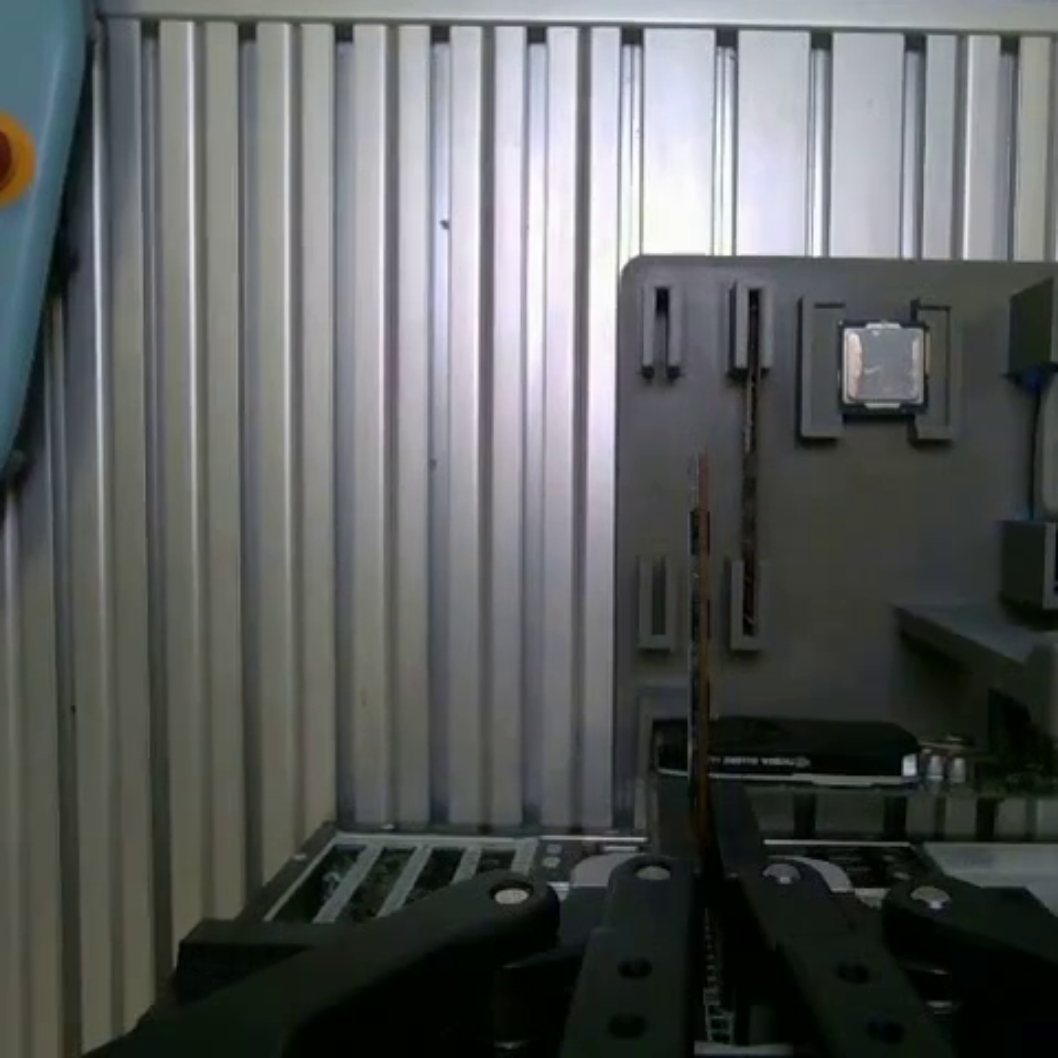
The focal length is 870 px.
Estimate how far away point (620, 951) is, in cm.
9.2
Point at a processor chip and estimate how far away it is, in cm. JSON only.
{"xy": [882, 353], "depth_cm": 34.3}
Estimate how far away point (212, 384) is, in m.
0.36
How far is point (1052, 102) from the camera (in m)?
0.36
